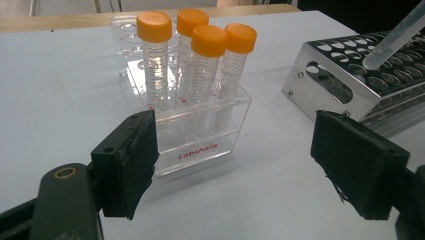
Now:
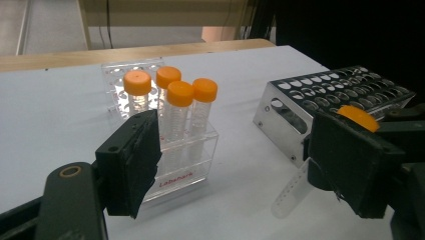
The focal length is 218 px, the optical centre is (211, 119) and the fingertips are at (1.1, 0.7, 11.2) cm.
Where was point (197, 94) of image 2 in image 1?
[231, 41]
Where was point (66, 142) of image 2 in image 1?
[74, 108]
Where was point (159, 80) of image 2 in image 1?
[182, 25]
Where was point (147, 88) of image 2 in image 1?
[168, 33]
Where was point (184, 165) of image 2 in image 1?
[208, 135]
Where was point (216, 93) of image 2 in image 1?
[253, 42]
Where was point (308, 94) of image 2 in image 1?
[353, 57]
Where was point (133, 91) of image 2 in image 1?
[150, 36]
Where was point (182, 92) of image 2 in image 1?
[213, 37]
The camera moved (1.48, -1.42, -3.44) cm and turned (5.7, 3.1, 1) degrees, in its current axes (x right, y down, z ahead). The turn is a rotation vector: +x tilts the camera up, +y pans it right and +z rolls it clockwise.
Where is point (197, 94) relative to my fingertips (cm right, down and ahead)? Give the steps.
In image 1: (231, 41)
Lens distortion: small
Without the rotation = (231, 41) rotated by (-5.7, -3.1, -1) degrees = (218, 65)
Parallax in y = 65 - 94 = -29 px
Pixels from centre = 65 - 119 = -54 px
Depth = (focal length * move down - pixels from centre * move ahead) / parallax = (218 * (-1.42) - (-54) * (-3.44)) / (-29) = (-309.56 - 185.76) / (-29) = -495.32 / (-29) = 17.1 cm
Right of the camera = (x - centre x) * depth / focal length = (197 - 211) * 17.1 / 218 = -1.1 cm
Down from the camera = (y - centre y) * depth / focal length = (94 - 119) * 17.1 / 218 = -2.0 cm
From the fingertips = (right, down, depth) - fingertips = (-1.1, -2.0, 17.1) - (1.1, 0.7, 11.2) = (-2.2, -2.7, 5.9) cm
Would the fingertips close on that exact spot? no
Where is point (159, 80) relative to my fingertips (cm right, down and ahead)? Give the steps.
In image 1: (182, 25)
Lens distortion: small
Without the rotation = (182, 25) rotated by (-5.7, -3.1, -1) degrees = (170, 50)
Parallax in y = 50 - 80 = -30 px
Pixels from centre = 50 - 119 = -69 px
Depth = (focal length * move down - pixels from centre * move ahead) / parallax = (218 * (-1.42) - (-69) * (-3.44)) / (-30) = (-309.56 - 237.36) / (-30) = -546.92 / (-30) = 18.2 cm
Right of the camera = (x - centre x) * depth / focal length = (159 - 211) * 18.2 / 218 = -4.3 cm
Down from the camera = (y - centre y) * depth / focal length = (80 - 119) * 18.2 / 218 = -3.3 cm
From the fingertips = (right, down, depth) - fingertips = (-4.3, -3.3, 18.2) - (1.1, 0.7, 11.2) = (-5.4, -4.0, 7.0) cm
Would the fingertips close on that exact spot? no
